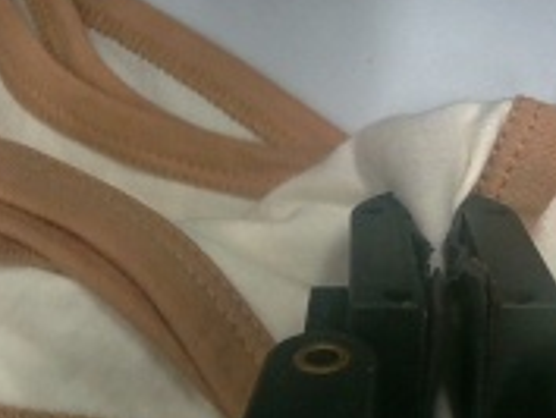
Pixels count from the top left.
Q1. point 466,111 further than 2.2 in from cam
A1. Yes

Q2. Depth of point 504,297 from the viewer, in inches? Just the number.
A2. 3.0

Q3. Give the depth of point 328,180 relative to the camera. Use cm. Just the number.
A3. 12.7

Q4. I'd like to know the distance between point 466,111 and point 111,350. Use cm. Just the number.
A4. 7.0

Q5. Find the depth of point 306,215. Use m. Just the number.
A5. 0.122

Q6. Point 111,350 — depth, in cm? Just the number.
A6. 11.6

